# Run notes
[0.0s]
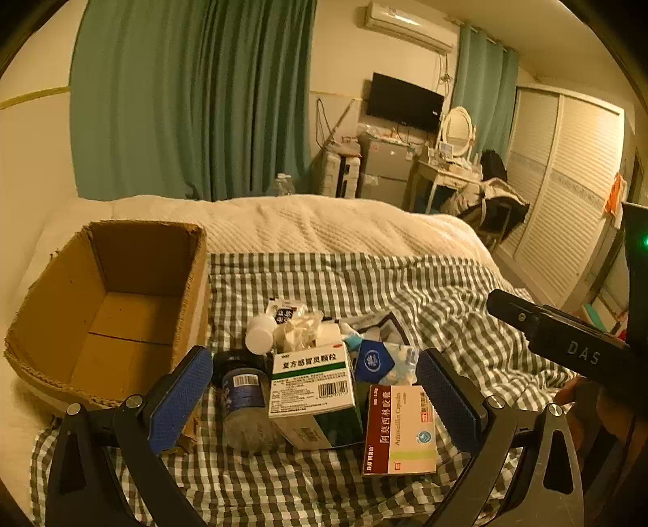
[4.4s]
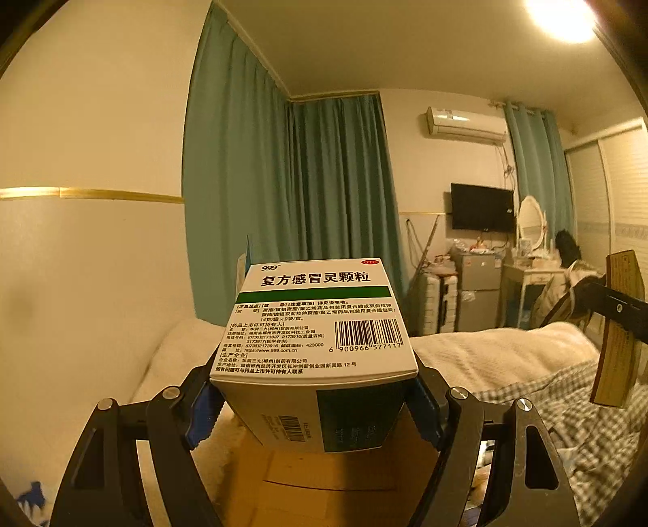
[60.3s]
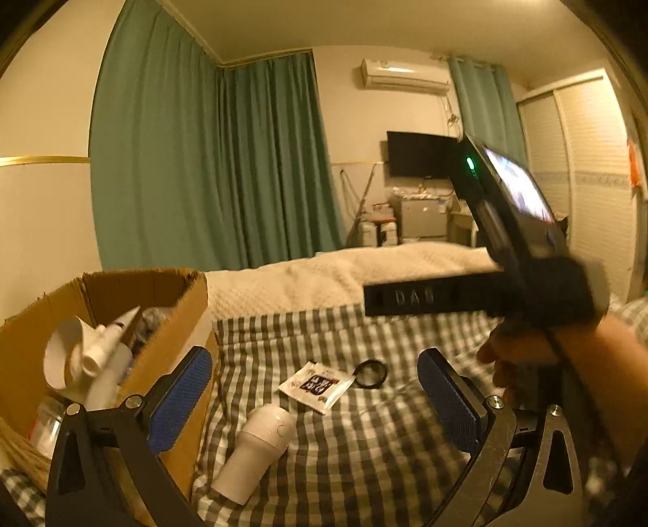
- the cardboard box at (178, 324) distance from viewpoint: 6.9 in.
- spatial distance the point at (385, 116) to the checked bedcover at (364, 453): 94.0 in.
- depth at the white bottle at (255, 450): 6.2 in.
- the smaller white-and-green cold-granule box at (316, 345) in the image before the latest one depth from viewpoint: 3.4 in.
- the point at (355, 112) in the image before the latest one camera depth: 79.8 in.
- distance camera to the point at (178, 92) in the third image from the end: 46.7 in.
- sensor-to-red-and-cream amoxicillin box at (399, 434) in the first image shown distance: 7.9 in.
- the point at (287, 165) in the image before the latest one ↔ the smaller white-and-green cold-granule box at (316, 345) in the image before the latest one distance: 87.1 in.
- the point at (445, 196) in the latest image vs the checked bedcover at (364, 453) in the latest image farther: The point at (445, 196) in the latest image.
